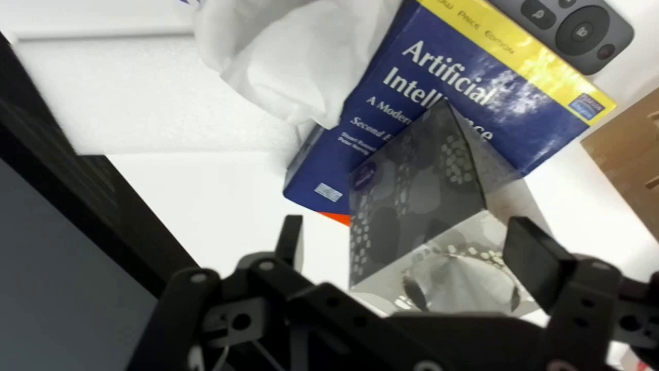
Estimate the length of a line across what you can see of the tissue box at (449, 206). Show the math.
Actual span ≈ 14.1 cm
Opposite edges: (350, 204), (537, 208)
Span in the image = sqrt((537 - 350)^2 + (208 - 204)^2) = 187 px
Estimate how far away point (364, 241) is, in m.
0.27
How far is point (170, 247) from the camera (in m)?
1.69
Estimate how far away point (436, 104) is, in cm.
30.4
